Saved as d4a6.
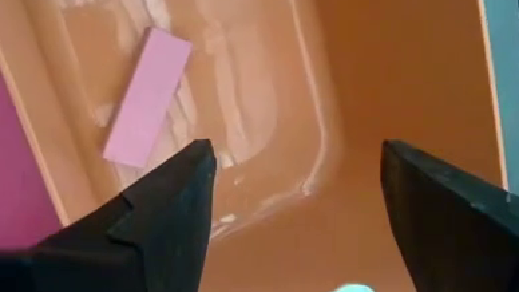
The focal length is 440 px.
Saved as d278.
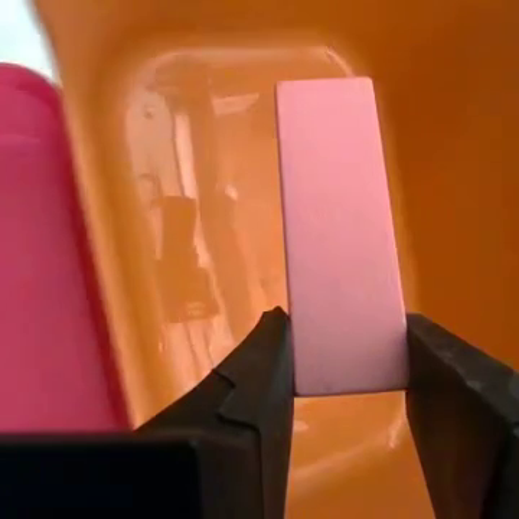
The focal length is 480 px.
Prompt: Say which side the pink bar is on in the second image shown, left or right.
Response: right

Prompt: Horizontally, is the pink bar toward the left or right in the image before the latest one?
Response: left

